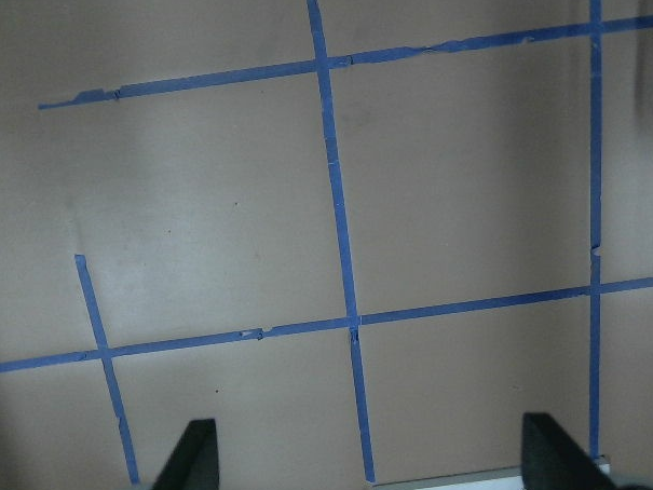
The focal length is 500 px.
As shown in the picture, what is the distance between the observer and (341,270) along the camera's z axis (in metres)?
0.479

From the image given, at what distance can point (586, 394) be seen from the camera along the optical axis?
1.695 feet

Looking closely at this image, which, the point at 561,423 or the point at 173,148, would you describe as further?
the point at 561,423

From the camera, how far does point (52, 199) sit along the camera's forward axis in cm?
45.8

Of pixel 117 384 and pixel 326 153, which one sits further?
pixel 117 384

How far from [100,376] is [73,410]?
0.164 ft

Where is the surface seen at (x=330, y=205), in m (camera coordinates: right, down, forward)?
(0.004, -0.036, 0.464)

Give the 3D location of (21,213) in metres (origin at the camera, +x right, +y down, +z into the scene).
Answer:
(-0.280, -0.029, 0.461)

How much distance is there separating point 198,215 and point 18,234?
16.8cm

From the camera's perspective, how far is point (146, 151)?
17.70 inches

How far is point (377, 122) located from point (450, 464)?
36.5 centimetres

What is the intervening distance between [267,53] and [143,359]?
1.033 feet

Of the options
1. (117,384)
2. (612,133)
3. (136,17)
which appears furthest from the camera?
(117,384)

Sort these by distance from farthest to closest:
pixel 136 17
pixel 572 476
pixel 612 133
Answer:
pixel 612 133, pixel 136 17, pixel 572 476

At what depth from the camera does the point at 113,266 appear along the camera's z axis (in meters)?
0.474

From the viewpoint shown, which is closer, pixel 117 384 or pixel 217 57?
pixel 217 57

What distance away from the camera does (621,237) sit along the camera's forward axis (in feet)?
1.563

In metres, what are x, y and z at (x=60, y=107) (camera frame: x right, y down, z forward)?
(-0.232, -0.120, 0.439)

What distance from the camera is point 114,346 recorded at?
1.622 ft

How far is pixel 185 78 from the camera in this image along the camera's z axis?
0.435 m

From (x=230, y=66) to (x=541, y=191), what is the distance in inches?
11.89

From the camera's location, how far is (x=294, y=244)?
18.59 inches

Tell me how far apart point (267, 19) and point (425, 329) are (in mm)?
319
